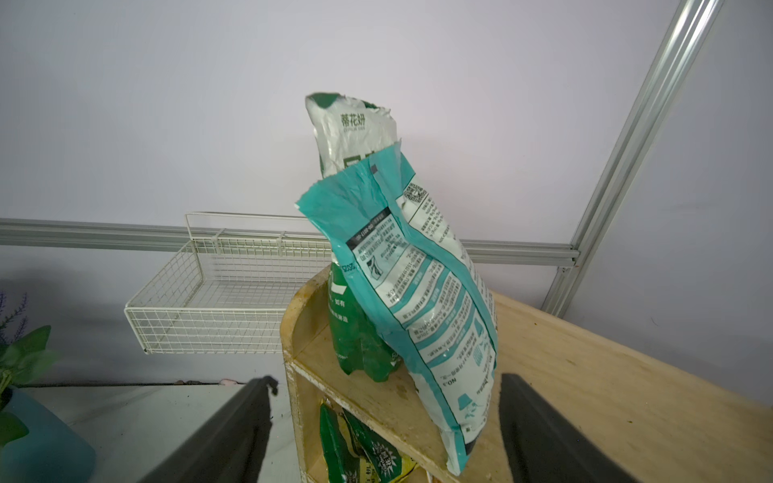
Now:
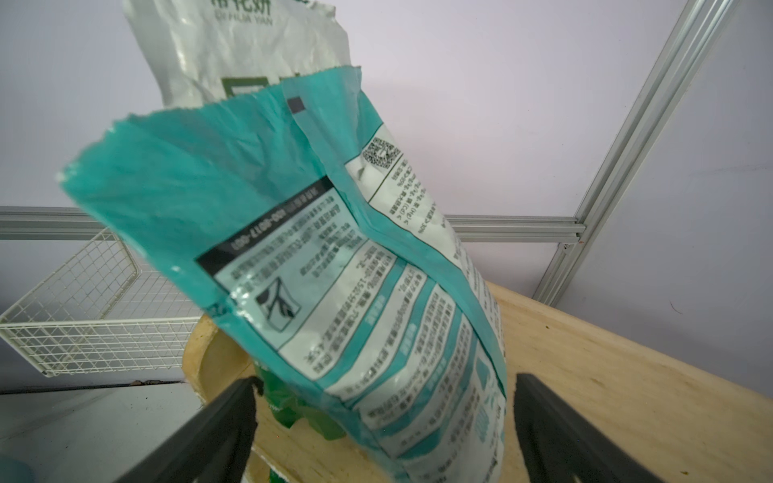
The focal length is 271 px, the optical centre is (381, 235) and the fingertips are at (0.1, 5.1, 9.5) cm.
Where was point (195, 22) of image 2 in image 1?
[337, 135]
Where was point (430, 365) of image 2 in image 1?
[447, 311]
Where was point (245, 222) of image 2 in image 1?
[359, 228]
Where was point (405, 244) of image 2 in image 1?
[431, 248]
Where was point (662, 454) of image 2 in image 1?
[614, 410]
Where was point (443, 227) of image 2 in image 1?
[454, 239]
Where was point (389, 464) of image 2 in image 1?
[424, 369]
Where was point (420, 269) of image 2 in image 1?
[440, 262]
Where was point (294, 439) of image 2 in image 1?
[352, 382]
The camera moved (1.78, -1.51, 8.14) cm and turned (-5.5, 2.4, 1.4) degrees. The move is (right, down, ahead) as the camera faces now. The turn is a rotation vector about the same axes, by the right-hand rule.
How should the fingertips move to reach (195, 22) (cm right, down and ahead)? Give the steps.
Same point in image 1: (337, 135)
Lens distortion: small
Without the rotation = (337, 135) rotated by (5.5, -2.4, -1.4) degrees = (320, 105)
Shift in x = 320 − 195 = 125 px
Pixels from centre = 320 − 381 = -61 px
Depth = (focal length × move right − pixels from centre × move ahead) ÷ shift = (271 × 1.78 − (-61) × 8.14) ÷ 125 = (482.38 − (-496.54)) ÷ 125 = 978.92 ÷ 125 = 7.8 cm
Right of the camera ≈ -5.4 cm
Down from the camera ≈ -5.8 cm
Offset = (right, down, depth) − fingertips = (-5.4, -5.8, 7.8) − (0.1, 5.1, 9.5) = (-5.5, -10.9, -1.7) cm
Between the fingers? no
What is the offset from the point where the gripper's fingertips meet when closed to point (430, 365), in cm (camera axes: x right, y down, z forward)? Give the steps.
Same point in image 1: (447, 311)
Lens distortion: small
Without the rotation = (447, 311) rotated by (5.5, -2.4, -1.4) degrees = (435, 282)
Shift in y = 282 − 365 = -83 px
Pixels from centre = 282 − 235 = 47 px
Depth = (focal length × move down − pixels from centre × move ahead) ÷ shift = (271 × (-1.51) − 47 × 8.14) ÷ (-83) = (-409.21 − 382.58) ÷ (-83) = -791.79 ÷ (-83) = 9.5 cm
Right of the camera ≈ 1.7 cm
Down from the camera ≈ 4.3 cm
Offset = (right, down, depth) − fingertips = (1.7, 4.3, 9.5) − (0.1, 5.1, 9.5) = (1.6, -0.8, 0.0) cm
Between the fingers? yes
